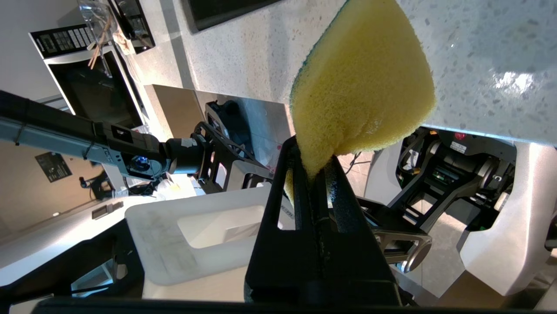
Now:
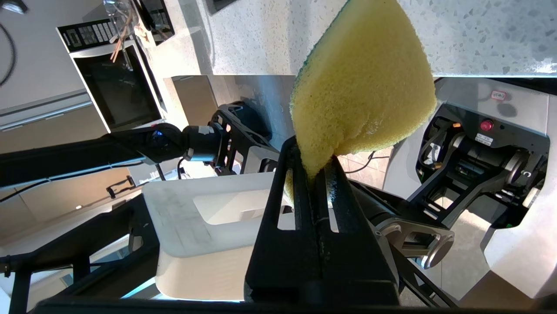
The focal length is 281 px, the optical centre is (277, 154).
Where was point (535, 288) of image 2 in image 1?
[506, 286]
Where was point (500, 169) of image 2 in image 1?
[473, 175]
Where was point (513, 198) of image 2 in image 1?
[486, 200]
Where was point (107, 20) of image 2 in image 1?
[84, 25]
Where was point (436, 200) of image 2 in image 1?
[415, 205]
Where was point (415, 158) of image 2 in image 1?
[395, 164]
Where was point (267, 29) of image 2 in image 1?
[248, 56]
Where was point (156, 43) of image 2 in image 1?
[136, 51]
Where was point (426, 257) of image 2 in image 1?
[406, 262]
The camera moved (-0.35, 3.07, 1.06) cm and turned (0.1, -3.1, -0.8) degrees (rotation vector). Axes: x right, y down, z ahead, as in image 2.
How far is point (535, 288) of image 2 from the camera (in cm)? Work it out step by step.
In image 1: (506, 286)
Lens distortion: too large to triangulate
Depth by eye ~ 79.5 cm
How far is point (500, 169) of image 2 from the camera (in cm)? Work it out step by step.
In image 1: (473, 175)
Lens distortion: too large to triangulate
Depth by eye ~ 80.0 cm
